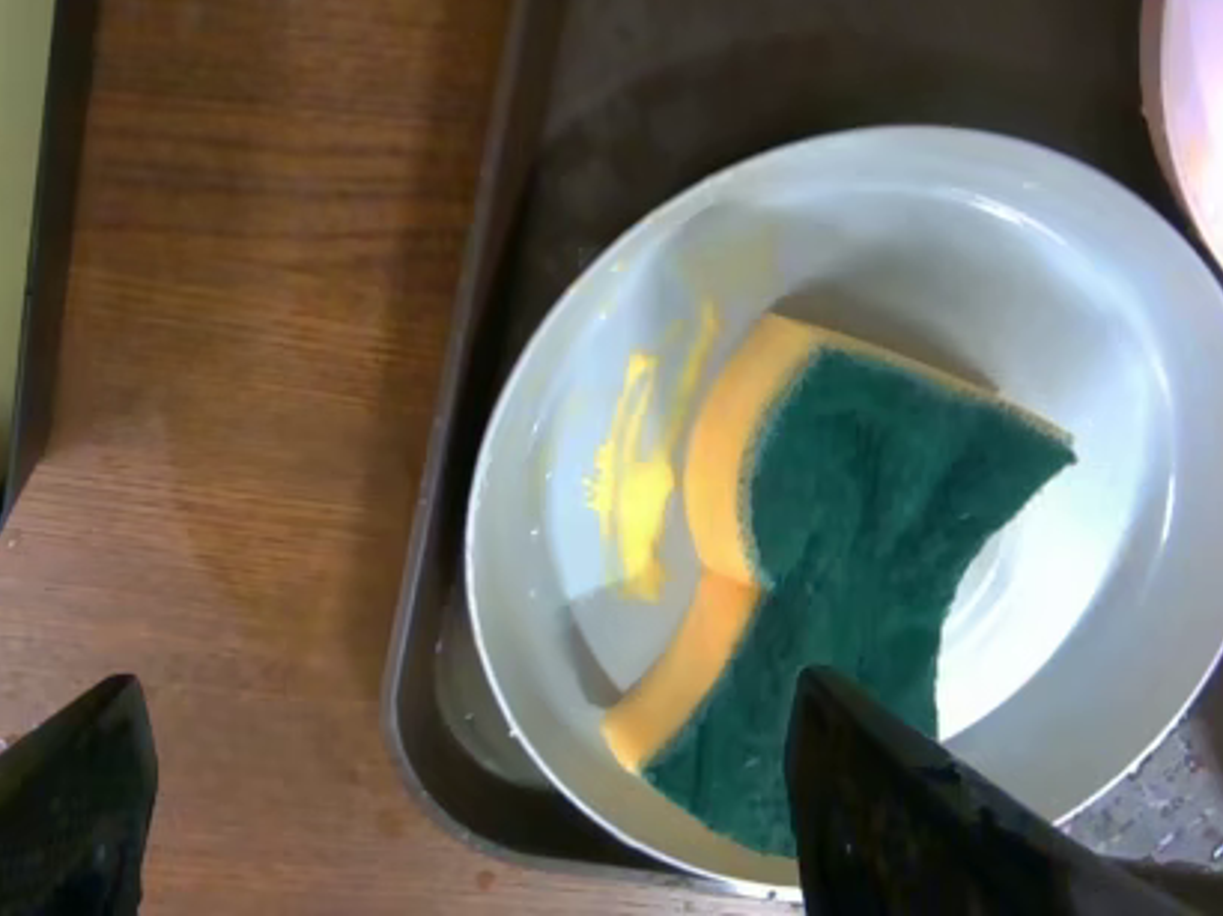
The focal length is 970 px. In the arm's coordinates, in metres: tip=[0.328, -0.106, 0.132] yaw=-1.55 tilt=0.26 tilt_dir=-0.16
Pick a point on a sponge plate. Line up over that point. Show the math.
Sponge plate: at (1012, 290)
Going straight down, the gripper lands at: (446, 420)
Offset right in the image ≈ 0.136 m
Offset up in the image ≈ 0.029 m
Image right, in the arm's axes = (cos(yaw), sin(yaw)) = (cos(-1.55), sin(-1.55)) = (0.021, -1.000)
Image up, in the arm's axes = (-sin(yaw), cos(yaw)) = (1.000, 0.021)
Move = offset right × image right + offset up × image up = 0.136 × (0.021, -1.000) + 0.029 × (1.000, 0.021) = (0.032, -0.135) m
Target = tip + move = (0.328, -0.106) + (0.032, -0.135) = (0.360, -0.241) m
Distance to move = √(0.032² + (-0.135)²) = 0.139 m
Already lined up (within 0.02 m)? 0.139 ≥ 0.02, so no
